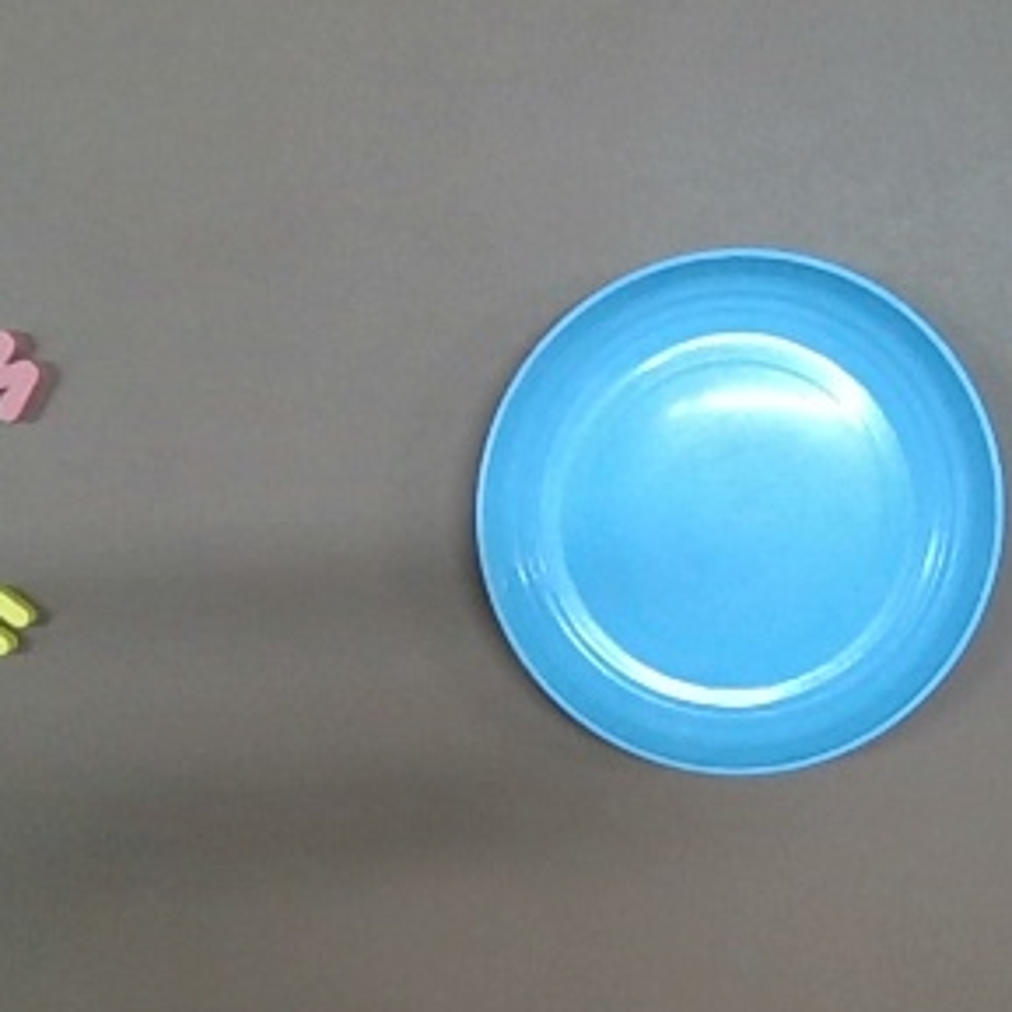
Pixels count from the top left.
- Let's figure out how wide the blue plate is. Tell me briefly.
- Best guess: 19.7 cm.
